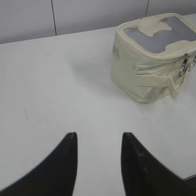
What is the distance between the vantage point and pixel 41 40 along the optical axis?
2.114ft

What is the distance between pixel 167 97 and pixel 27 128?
32.7cm

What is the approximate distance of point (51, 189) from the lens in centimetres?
6.6

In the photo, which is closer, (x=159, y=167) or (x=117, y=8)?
(x=159, y=167)

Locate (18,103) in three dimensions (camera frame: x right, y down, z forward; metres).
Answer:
(-0.184, 0.013, 0.466)

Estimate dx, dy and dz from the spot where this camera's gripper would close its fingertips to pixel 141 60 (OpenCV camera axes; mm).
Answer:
(84, -103, 269)

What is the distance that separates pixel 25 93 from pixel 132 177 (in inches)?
17.39

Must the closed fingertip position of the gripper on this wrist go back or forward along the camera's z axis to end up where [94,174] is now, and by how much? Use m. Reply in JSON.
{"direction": "forward", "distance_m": 0.242}

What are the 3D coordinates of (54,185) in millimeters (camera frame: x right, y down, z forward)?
(-15, 29, 69)

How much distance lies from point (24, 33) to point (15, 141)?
0.40m

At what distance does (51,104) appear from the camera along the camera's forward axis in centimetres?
46.5

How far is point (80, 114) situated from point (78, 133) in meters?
0.05

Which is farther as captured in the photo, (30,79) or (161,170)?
(30,79)

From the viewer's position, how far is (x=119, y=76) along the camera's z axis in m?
0.48

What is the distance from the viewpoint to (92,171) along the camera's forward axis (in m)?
0.37

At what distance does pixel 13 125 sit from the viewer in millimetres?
427

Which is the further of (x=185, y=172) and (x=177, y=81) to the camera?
(x=177, y=81)

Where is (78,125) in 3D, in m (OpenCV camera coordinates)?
(-0.041, 0.059, 0.429)

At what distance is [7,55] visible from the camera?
0.58 meters

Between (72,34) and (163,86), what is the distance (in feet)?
1.23

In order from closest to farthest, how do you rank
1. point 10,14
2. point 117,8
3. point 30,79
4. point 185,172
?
point 185,172, point 30,79, point 10,14, point 117,8

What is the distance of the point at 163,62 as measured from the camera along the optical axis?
0.39 metres

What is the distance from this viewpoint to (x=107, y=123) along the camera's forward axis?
17.09 inches

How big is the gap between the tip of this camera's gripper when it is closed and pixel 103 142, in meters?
0.29

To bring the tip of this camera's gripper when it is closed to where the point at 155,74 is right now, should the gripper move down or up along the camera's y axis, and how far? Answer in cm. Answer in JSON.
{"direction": "up", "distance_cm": 7.9}

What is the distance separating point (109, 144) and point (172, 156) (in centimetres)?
11.9

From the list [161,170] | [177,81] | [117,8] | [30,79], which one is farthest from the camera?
[117,8]
